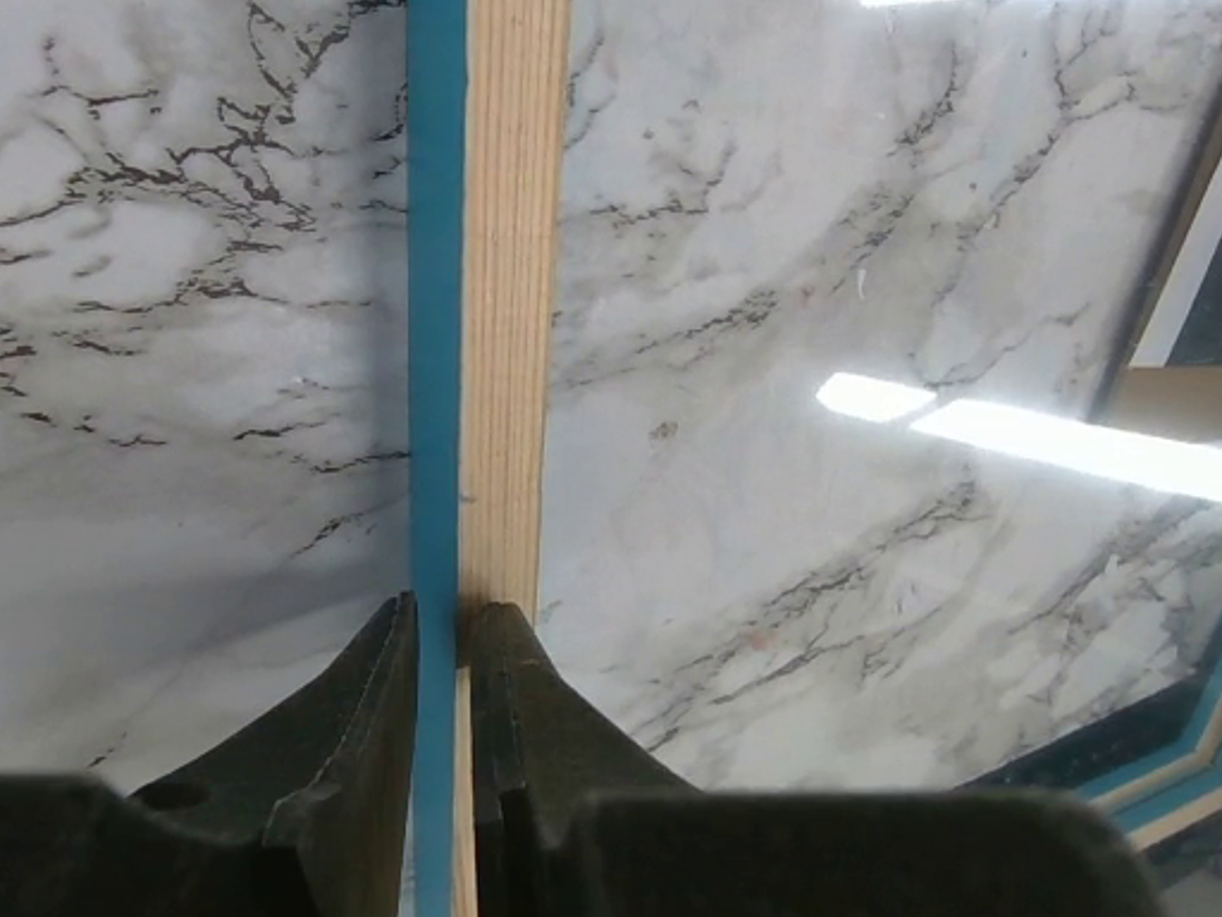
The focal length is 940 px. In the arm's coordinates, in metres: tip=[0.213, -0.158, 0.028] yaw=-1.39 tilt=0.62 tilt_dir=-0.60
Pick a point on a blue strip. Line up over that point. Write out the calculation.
Blue strip: at (445, 96)
Going straight down, the gripper lands at: (415, 584)
Gap right in the image: about 0.005 m
Gap up in the image: about 0.077 m
Image right, in the arm's axes = (cos(yaw), sin(yaw)) = (cos(-1.39), sin(-1.39)) = (0.180, -0.984)
Image up, in the arm's axes = (-sin(yaw), cos(yaw)) = (0.984, 0.180)
Move = gap right * image right + gap up * image up = 0.005 * (0.180, -0.984) + 0.077 * (0.984, 0.180) = (0.077, 0.009) m
New position = tip + move = (0.213, -0.158) + (0.077, 0.009) = (0.290, -0.149) m
Distance to move = sqrt(0.077^2 + 0.009^2) = 0.078 m
Lined up already (within 0.02 m)? 0.078 >= 0.02, so no
